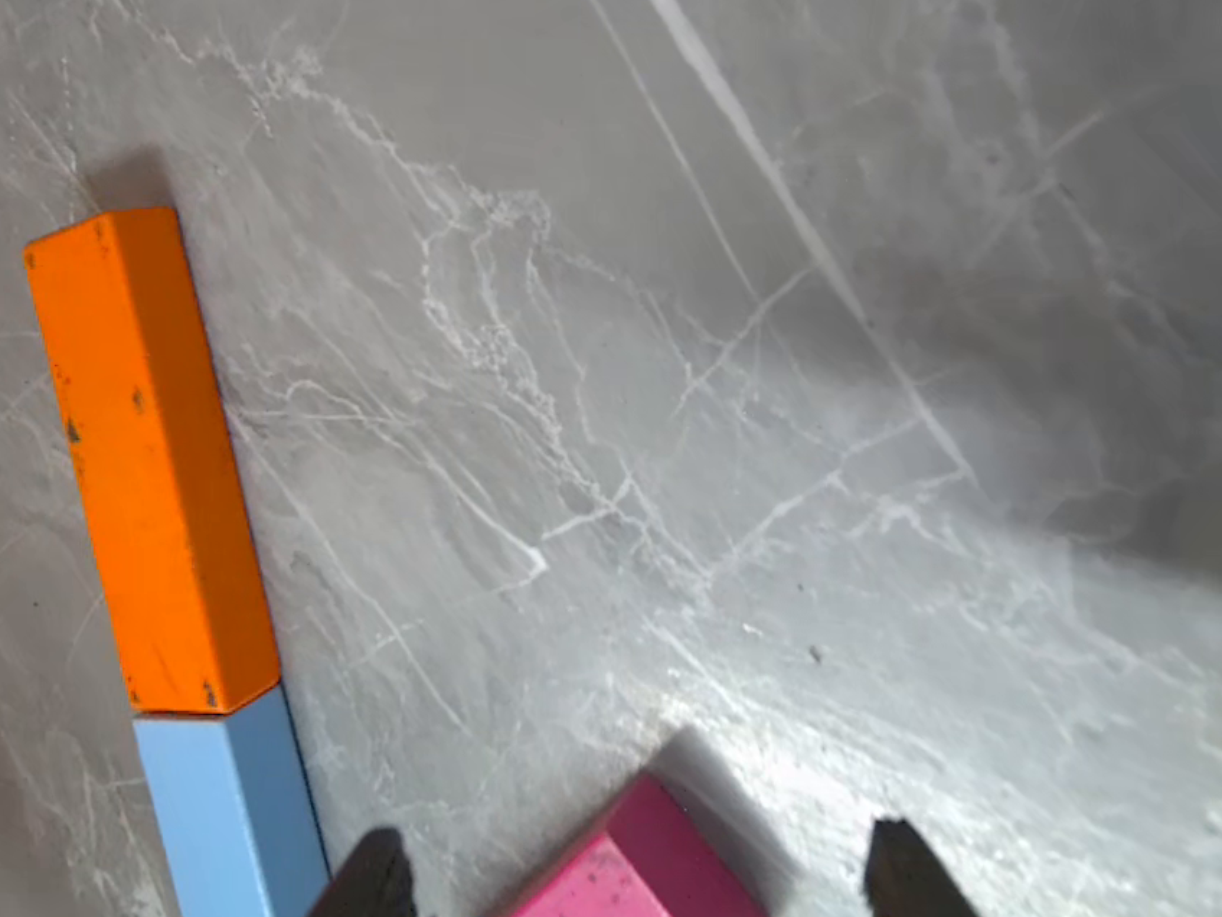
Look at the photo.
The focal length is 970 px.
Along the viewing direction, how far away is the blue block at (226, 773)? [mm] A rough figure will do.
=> That's 181 mm.
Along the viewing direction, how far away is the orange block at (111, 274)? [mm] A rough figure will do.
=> That's 175 mm.
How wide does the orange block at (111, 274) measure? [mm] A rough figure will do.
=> Somewhere near 31 mm.
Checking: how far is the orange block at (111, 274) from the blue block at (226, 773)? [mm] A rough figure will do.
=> Around 89 mm.
